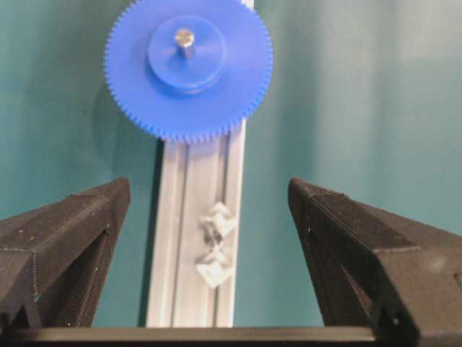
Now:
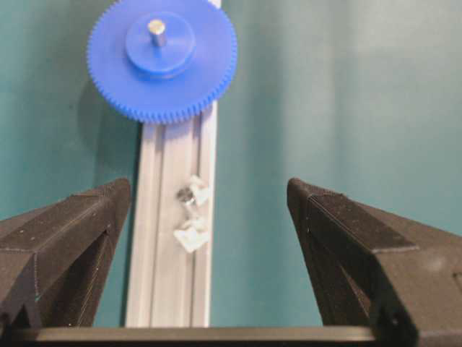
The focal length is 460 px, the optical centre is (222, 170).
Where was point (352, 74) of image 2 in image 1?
[396, 88]
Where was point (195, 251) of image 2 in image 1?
[218, 287]
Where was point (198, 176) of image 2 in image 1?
[224, 203]
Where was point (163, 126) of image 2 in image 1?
[187, 146]
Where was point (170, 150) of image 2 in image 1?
[193, 173]
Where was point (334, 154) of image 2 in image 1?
[372, 179]
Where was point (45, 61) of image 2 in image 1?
[56, 57]
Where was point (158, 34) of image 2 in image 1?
[186, 46]
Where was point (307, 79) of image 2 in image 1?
[345, 92]
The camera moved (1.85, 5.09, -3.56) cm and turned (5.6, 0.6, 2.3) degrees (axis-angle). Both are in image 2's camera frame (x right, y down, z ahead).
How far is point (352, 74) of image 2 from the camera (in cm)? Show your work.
Same point in image 1: (396, 88)
Lens distortion: small
With the camera's turn undone = (396, 88) rotated by (-5.6, -0.6, -2.3) degrees = (386, 127)
Shift in y = 127 - 74 = 53 px
Pixels from centre = 127 - 170 = -43 px
Depth = (focal length * move down - pixels from centre * move ahead) / shift = (460 * 5.09 - (-43) * (-3.56)) / 53 = (2341.4 - 153.08) / 53 = 2188.32 / 53 = 41.3 cm
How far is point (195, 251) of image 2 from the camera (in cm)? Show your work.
Same point in image 1: (218, 287)
Lens distortion: small
With the camera's turn undone = (218, 287) rotated by (-5.6, -0.6, -2.3) degrees = (219, 336)
Shift in y = 336 - 251 = 85 px
Pixels from centre = 336 - 170 = 166 px
Depth = (focal length * move down - pixels from centre * move ahead) / shift = (460 * 5.09 - 166 * (-3.56)) / 85 = (2341.4 - (-590.96)) / 85 = 2932.36 / 85 = 34.5 cm
